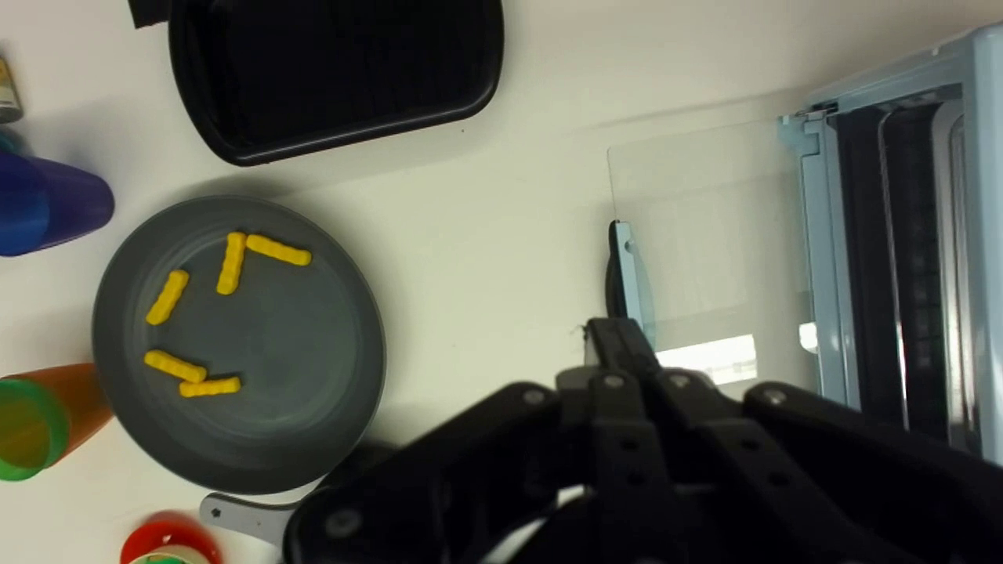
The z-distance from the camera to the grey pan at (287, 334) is 48.8 cm.
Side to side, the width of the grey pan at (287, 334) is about 24.8 cm.
